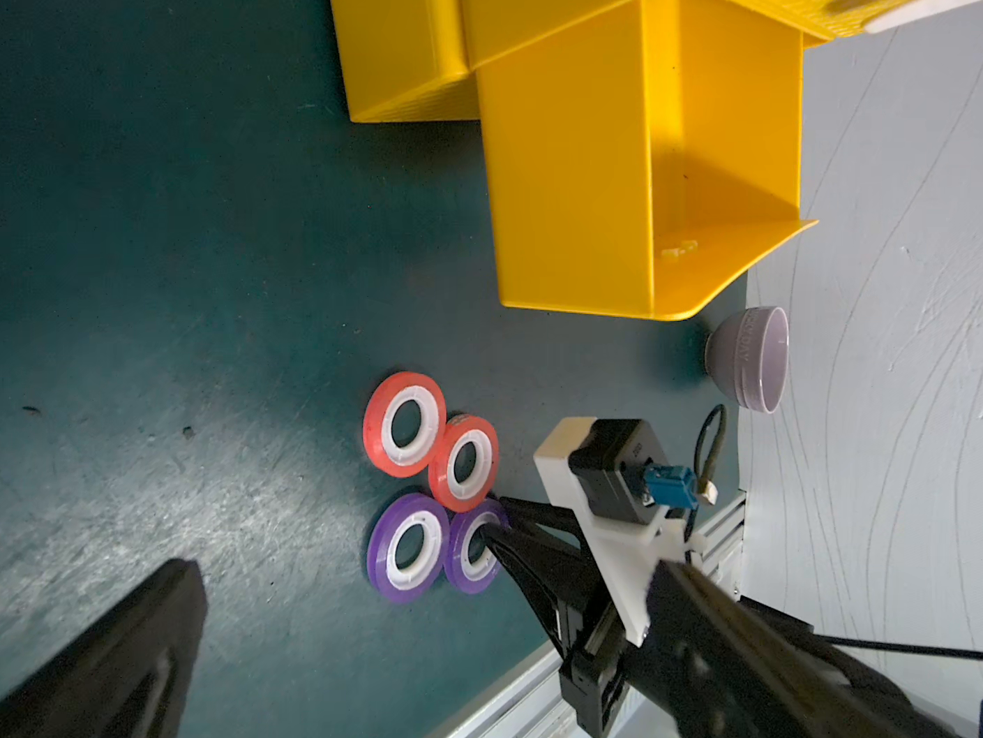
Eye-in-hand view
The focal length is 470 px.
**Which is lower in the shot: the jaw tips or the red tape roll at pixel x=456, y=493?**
the jaw tips

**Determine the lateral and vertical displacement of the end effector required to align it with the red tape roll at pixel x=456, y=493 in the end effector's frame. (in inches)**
0.6 to the right, 4.5 down

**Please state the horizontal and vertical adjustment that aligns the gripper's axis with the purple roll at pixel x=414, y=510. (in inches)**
0.3 to the left, 4.2 down

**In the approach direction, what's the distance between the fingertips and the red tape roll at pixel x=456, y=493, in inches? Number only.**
5.4

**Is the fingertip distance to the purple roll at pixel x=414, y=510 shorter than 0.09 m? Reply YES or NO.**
NO

